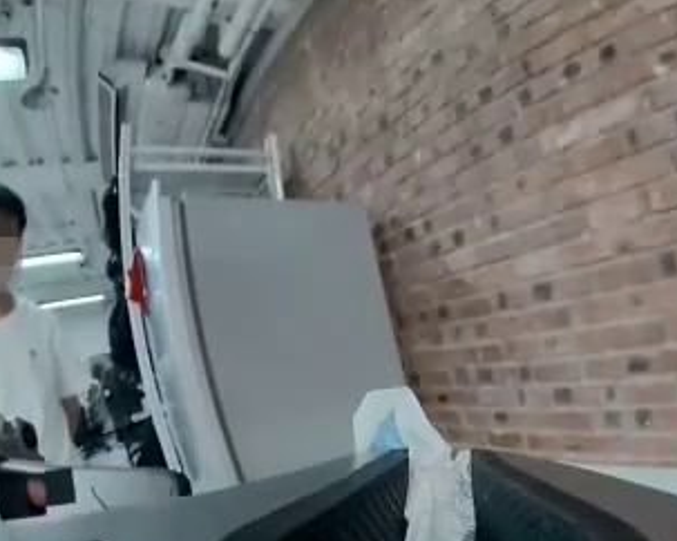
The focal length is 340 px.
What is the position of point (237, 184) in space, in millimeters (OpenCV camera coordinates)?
(-446, -370, 1521)

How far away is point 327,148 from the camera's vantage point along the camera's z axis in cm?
125.1

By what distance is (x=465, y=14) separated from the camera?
69.4 cm

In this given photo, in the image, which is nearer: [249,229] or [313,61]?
[249,229]

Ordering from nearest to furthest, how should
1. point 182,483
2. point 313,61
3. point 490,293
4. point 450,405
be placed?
point 182,483, point 490,293, point 450,405, point 313,61

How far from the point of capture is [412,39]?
0.853 metres

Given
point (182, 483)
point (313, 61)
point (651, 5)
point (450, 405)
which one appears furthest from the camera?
point (313, 61)

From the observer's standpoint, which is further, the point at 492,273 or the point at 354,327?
the point at 354,327

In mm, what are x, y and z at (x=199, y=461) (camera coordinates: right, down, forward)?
(-316, 396, 690)

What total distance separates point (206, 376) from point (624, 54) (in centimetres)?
99.3

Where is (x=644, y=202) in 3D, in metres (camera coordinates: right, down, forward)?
(0.514, -0.128, 0.419)

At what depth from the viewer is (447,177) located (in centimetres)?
79.7

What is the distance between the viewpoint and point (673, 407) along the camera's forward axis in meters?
0.383

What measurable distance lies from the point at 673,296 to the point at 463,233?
1.591ft

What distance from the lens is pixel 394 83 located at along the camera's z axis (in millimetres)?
927

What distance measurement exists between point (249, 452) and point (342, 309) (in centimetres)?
38.8

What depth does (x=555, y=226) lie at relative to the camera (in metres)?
0.573

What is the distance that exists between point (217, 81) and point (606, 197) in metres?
1.981

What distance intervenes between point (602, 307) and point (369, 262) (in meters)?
0.603

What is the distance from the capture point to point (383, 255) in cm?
103.9

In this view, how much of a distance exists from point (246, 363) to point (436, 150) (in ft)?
2.181

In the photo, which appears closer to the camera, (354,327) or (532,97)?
(532,97)

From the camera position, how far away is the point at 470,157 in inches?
28.88
